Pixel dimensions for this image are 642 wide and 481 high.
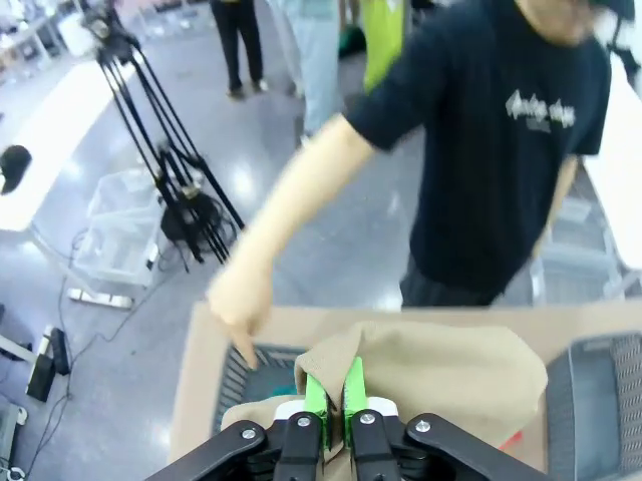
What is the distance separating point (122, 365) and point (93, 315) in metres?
0.393

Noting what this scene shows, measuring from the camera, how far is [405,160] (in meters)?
2.152

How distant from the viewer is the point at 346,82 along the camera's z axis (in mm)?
2604

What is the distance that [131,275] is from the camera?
1.708 m

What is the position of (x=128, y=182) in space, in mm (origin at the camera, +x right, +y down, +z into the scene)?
(-1301, -487, 2120)

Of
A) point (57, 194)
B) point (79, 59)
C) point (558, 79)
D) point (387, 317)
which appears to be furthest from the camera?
point (79, 59)

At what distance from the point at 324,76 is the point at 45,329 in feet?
7.351

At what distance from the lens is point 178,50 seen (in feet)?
10.345

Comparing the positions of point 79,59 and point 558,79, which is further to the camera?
point 79,59

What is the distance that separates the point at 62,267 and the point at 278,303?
1.131 metres

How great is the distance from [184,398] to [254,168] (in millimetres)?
1738

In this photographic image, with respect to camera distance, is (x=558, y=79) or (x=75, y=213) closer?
(x=558, y=79)

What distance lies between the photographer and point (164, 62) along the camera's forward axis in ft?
10.032

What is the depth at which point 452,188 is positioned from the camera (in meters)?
0.641

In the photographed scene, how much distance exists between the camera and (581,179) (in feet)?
6.555

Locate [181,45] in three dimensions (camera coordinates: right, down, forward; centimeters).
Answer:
(-155.2, -226.2, 321.4)

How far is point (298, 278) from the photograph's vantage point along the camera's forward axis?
179.6 centimetres

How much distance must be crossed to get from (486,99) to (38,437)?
243.0 cm

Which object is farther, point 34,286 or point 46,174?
point 34,286

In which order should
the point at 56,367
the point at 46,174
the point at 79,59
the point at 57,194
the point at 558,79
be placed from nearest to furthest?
the point at 558,79 → the point at 46,174 → the point at 56,367 → the point at 57,194 → the point at 79,59

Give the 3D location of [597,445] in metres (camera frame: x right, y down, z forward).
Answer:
(0.597, 0.416, 0.556)

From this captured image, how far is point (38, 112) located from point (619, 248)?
2.570 metres

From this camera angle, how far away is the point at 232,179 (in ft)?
7.138
